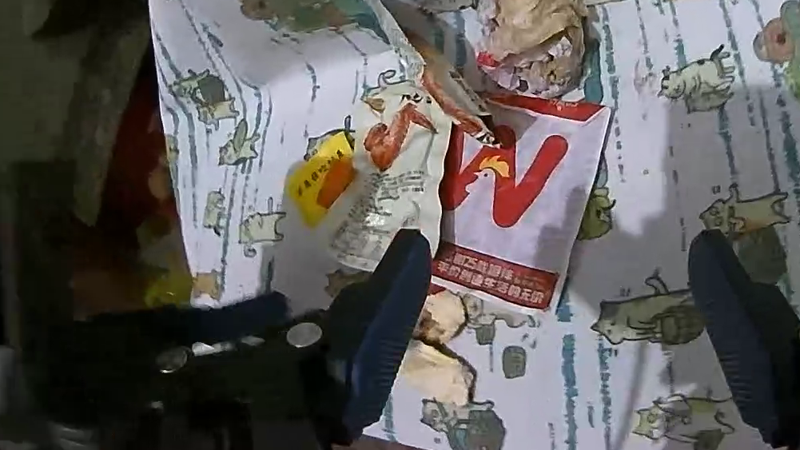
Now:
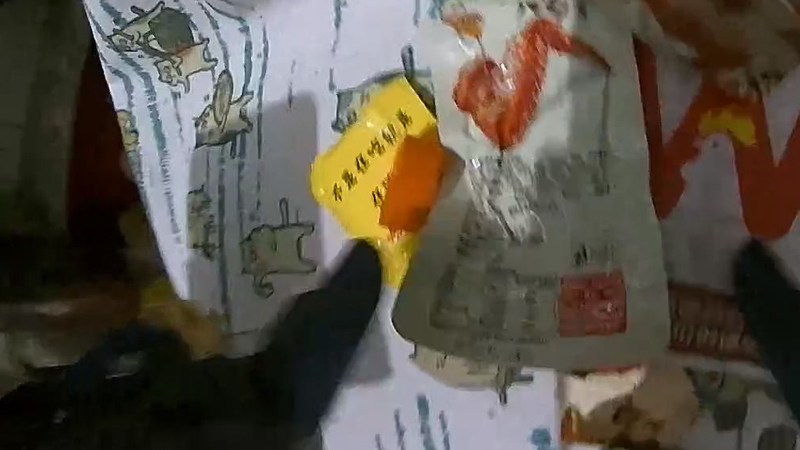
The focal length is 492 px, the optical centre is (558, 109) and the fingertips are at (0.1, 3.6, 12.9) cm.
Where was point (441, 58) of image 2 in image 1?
[362, 123]
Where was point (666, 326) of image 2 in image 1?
[444, 266]
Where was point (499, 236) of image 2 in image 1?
[371, 211]
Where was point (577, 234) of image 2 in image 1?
[405, 212]
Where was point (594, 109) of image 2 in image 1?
[422, 151]
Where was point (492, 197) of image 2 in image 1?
[372, 192]
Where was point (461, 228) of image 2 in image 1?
[353, 205]
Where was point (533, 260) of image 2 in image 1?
[383, 222]
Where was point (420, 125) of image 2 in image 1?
[346, 157]
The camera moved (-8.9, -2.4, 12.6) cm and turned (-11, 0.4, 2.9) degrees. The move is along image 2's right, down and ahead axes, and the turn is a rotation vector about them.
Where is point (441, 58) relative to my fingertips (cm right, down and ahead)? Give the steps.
Match in image 1: (362, 123)
Lens distortion: too large to triangulate
Estimated depth ≈ 17.2 cm
Right of the camera = (x - centre x) · depth / focal length = (441 - 558) · 17.2 / 492 = -4.1 cm
Down from the camera = (y - centre y) · depth / focal length = (58 - 109) · 17.2 / 492 = -1.8 cm
From the fingertips = (right, down, depth) - fingertips = (-4.1, -1.8, 17.2) - (0.1, 3.6, 12.9) = (-4.2, -5.4, 4.3) cm
Between the fingers? no
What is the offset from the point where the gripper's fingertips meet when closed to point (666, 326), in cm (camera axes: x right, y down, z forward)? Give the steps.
Match in image 1: (444, 266)
Lens distortion: too large to triangulate
Estimated depth ≈ 11.3 cm
Right of the camera ≈ 2.7 cm
Down from the camera ≈ 5.5 cm
From the fingertips = (right, down, depth) - fingertips = (2.7, 5.5, 11.3) - (0.1, 3.6, 12.9) = (2.6, 1.9, -1.6) cm
Between the fingers? maybe
